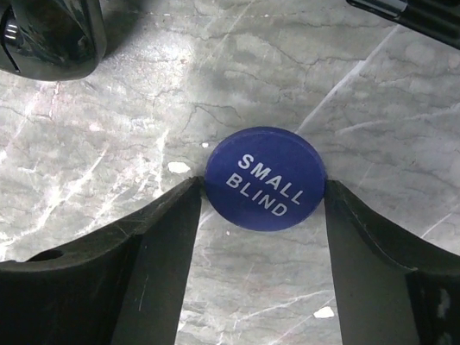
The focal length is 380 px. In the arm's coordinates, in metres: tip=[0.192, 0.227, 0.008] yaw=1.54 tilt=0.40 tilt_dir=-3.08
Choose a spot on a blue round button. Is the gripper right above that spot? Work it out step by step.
Blue round button: at (264, 172)
Spot straight below the gripper: (260, 185)
Gap right in the image ~ 0.002 m
Gap up in the image ~ 0.007 m
Image right, in the arm's axes = (cos(yaw), sin(yaw)) = (cos(1.54), sin(1.54)) = (0.031, 1.000)
Image up, in the arm's axes = (-sin(yaw), cos(yaw)) = (-1.000, 0.031)
Move = gap right * image right + gap up * image up = 0.002 * (0.031, 1.000) + 0.007 * (-1.000, 0.031) = (-0.007, 0.002) m
Goal = tip + move = (0.192, 0.227) + (-0.007, 0.002) = (0.185, 0.229) m
Length of the move = sqrt((-0.007)**2 + 0.002**2) = 0.007 m
Lined up (within 0.02 m)? 0.007 < 0.02, so yes
